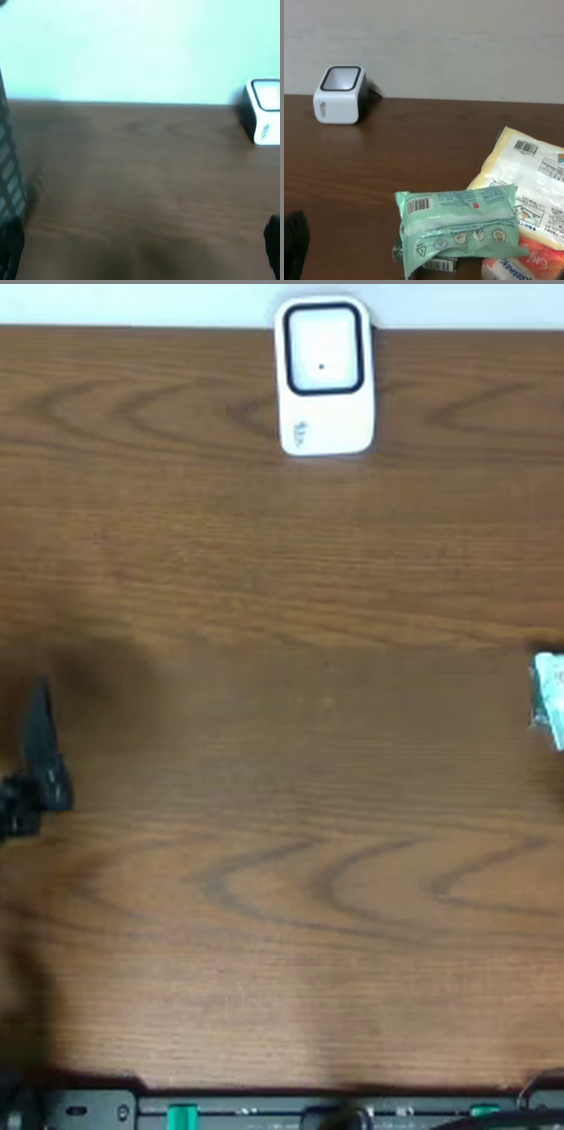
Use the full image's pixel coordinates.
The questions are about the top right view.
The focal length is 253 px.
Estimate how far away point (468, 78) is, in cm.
59.3
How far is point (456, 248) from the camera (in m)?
0.223
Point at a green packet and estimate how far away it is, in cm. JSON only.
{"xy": [458, 229], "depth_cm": 22.7}
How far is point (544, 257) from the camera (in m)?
0.235
